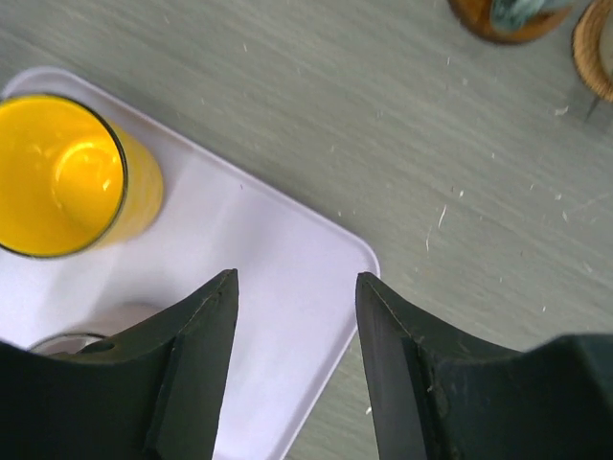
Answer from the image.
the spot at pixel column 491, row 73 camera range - 0.306 m
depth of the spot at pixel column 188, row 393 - 0.085 m
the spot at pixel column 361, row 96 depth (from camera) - 0.298 m
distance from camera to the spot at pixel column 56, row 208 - 0.253 m
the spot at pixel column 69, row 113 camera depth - 0.211 m
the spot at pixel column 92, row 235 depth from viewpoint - 0.256 m
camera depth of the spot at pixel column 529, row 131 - 0.312 m
